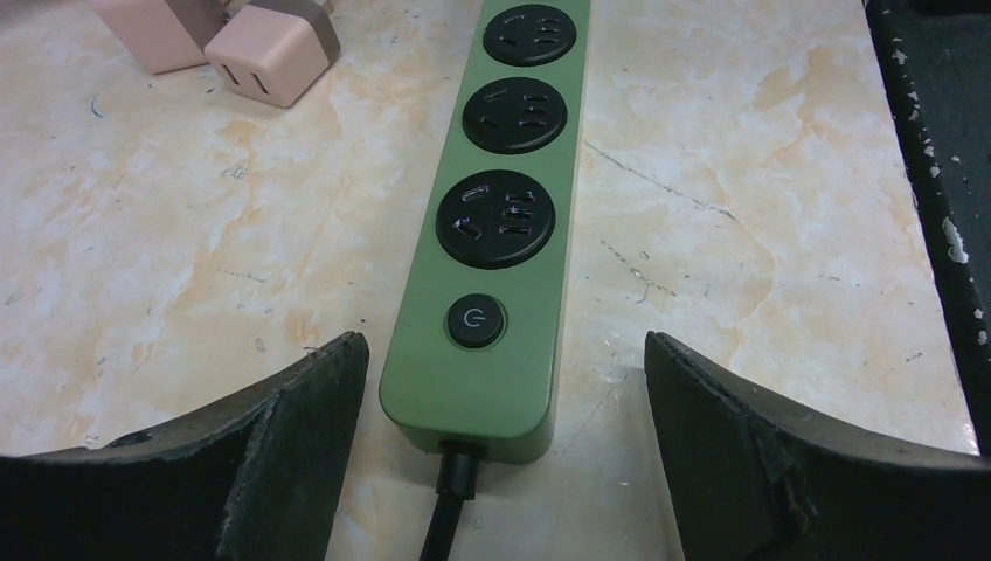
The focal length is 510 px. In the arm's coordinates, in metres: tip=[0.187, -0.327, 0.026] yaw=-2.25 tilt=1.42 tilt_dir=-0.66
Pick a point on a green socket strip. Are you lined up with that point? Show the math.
Green socket strip: at (469, 392)
Where the gripper would land if lowered straight down: (503, 346)
Gap right in the image ~ -0.007 m
Gap up in the image ~ -0.018 m
Image right, in the arm's axes = (cos(yaw), sin(yaw)) = (cos(-2.25), sin(-2.25)) = (-0.628, -0.778)
Image up, in the arm's axes = (-sin(yaw), cos(yaw)) = (0.778, -0.628)
Move = gap right * image right + gap up * image up = -0.007 * (-0.628, -0.778) + (-0.018) * (0.778, -0.628) = (-0.010, 0.017) m
Goal = tip + move = (0.187, -0.327) + (-0.010, 0.017) = (0.177, -0.310) m
Length of the move = sqrt((-0.010)**2 + 0.017**2) = 0.01972 m
Lined up (within 0.02 m)? 0.01972 < 0.02, so yes
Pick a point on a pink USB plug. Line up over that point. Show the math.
Pink USB plug: at (274, 49)
Where the gripper would land if lowered straight down: (503, 346)
Gap right in the image ~ -0.098 m
Gap up in the image ~ 0.137 m
Image right, in the arm's axes = (cos(yaw), sin(yaw)) = (cos(-2.25), sin(-2.25)) = (-0.628, -0.778)
Image up, in the arm's axes = (-sin(yaw), cos(yaw)) = (0.778, -0.628)
Move = gap right * image right + gap up * image up = -0.098 * (-0.628, -0.778) + 0.137 * (0.778, -0.628) = (0.168, -0.010) m
Goal = tip + move = (0.187, -0.327) + (0.168, -0.010) = (0.355, -0.337) m
Length of the move = sqrt(0.168**2 + (-0.010)**2) = 0.168 m
Lined up to begin with (within 0.02 m)? 0.168 >= 0.02, so no
